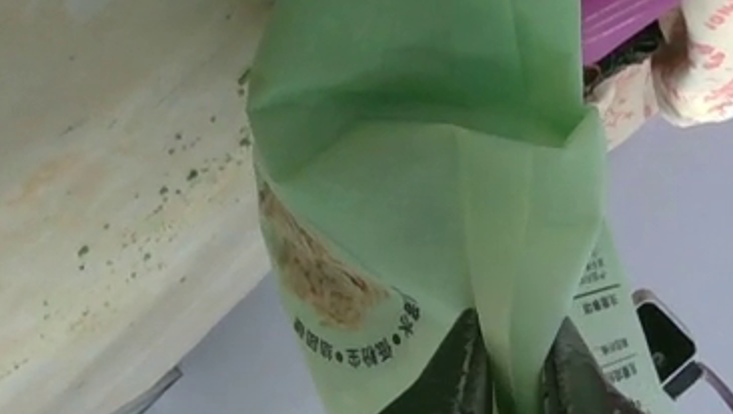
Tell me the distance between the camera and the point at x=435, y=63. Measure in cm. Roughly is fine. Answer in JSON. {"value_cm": 15}
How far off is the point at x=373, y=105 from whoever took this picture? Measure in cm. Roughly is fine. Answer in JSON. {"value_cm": 16}
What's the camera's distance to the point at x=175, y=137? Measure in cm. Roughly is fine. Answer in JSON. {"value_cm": 21}
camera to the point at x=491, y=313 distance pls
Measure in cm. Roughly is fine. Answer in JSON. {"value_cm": 13}
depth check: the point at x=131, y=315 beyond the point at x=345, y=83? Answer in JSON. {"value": true}
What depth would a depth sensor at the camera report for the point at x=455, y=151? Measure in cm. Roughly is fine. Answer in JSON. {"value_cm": 15}
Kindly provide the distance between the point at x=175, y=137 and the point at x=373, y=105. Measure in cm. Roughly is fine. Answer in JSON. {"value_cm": 7}
